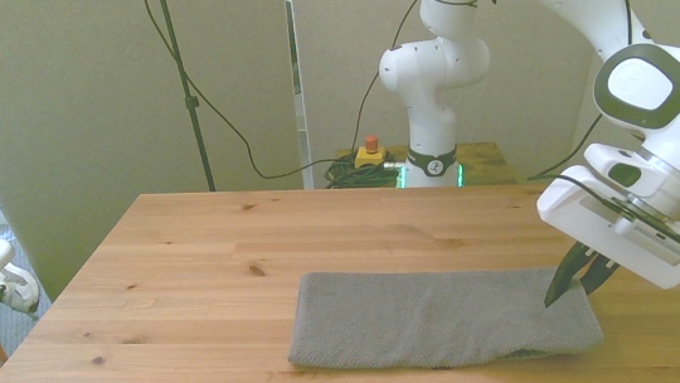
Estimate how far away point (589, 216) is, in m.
0.57
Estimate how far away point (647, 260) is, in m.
0.58
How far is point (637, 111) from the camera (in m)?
0.53
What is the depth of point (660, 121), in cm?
52.3
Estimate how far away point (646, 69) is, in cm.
52.8
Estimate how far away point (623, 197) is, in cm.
54.4
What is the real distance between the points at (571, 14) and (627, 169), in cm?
27.4
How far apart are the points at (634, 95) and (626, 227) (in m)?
0.15
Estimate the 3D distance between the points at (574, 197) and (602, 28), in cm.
27.7
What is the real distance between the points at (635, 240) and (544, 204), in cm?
11.5
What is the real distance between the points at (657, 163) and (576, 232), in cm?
11.3
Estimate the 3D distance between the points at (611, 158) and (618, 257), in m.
0.13
